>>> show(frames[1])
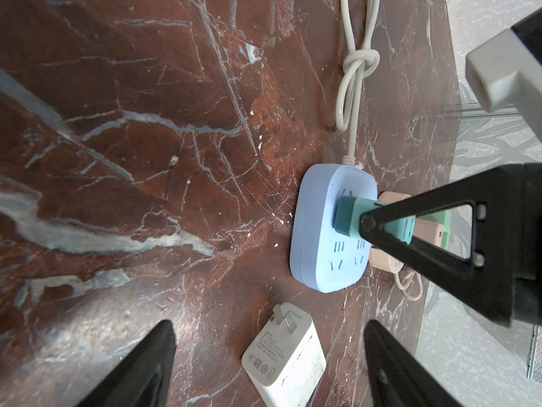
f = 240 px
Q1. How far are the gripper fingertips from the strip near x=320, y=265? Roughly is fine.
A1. 100 mm

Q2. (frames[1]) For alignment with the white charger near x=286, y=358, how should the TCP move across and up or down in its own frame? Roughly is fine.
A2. 12 mm to the right / 78 mm down

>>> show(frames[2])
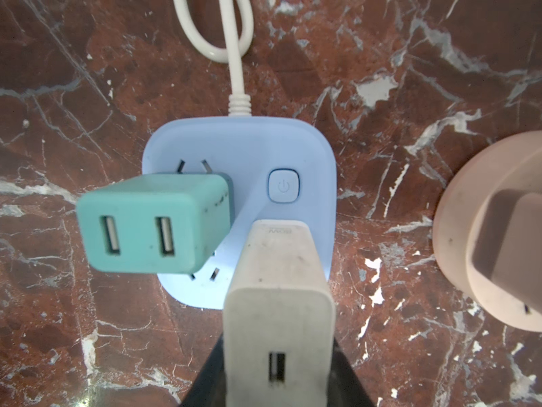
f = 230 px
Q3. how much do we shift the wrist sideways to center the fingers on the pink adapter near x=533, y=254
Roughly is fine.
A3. 103 mm to the right

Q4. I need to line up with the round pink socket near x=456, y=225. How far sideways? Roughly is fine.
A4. 101 mm to the right

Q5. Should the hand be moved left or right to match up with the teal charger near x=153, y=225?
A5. left

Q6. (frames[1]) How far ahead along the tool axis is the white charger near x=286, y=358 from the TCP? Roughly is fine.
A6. 40 mm

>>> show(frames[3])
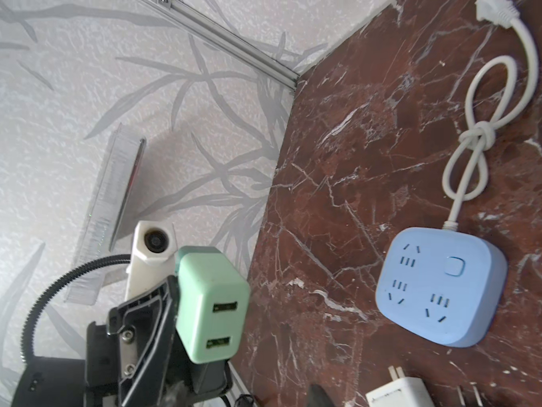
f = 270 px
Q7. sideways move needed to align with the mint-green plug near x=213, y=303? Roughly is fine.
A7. 11 mm to the left

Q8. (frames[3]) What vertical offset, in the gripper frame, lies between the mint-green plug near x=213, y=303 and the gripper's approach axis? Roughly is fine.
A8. 14 mm up

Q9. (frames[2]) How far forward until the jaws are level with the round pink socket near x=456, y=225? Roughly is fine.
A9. 44 mm

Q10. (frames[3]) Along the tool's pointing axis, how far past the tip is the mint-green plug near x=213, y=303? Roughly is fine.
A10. 31 mm

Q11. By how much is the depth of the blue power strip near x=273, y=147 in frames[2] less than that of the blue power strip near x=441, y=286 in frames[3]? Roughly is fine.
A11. 143 mm

